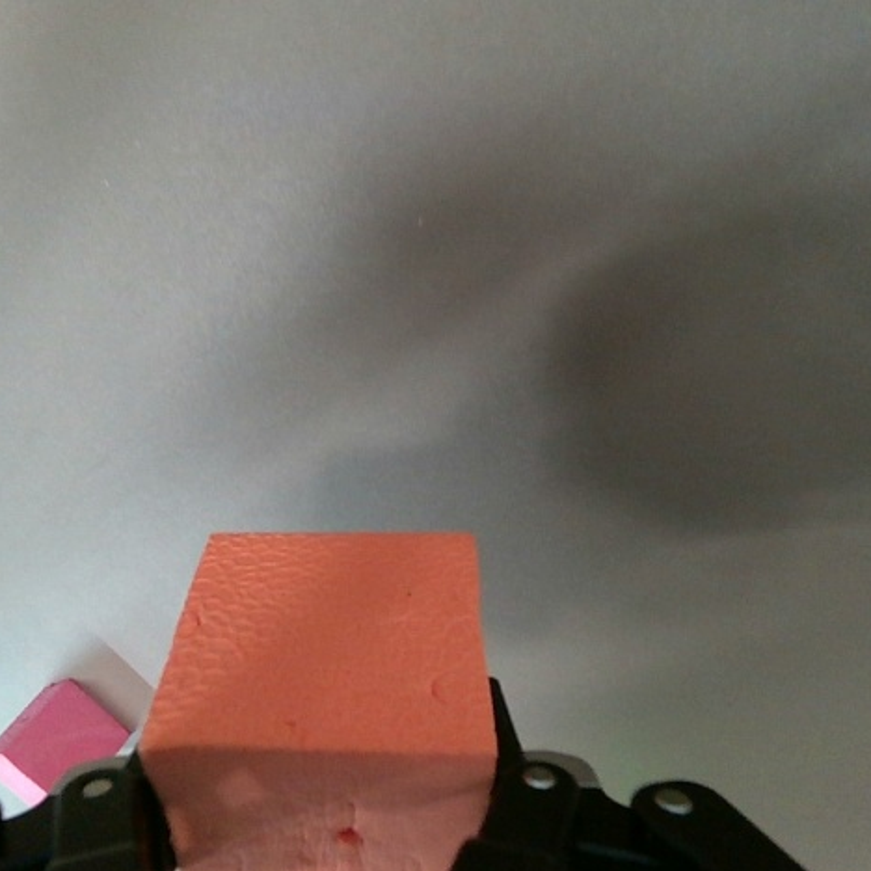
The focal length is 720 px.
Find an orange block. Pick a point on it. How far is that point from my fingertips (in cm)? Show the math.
Where the fingertips would meet: at (338, 711), depth ≈ 16.4 cm
Orange block: at (317, 749), depth ≈ 11.0 cm
Forward = object depth − fingertip depth = 11.0 − 16.4 = -5.4 cm
Right of the fingertips ≈ 0.0 cm
Down from the fingertips ≈ -1.4 cm
Distance = √(forward² + right² + down²) = √((-5.4)² + 0.0² + (-1.4)²) = 5.6 cm
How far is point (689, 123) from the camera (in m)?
0.148
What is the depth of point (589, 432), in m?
0.201
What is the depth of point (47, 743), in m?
0.460
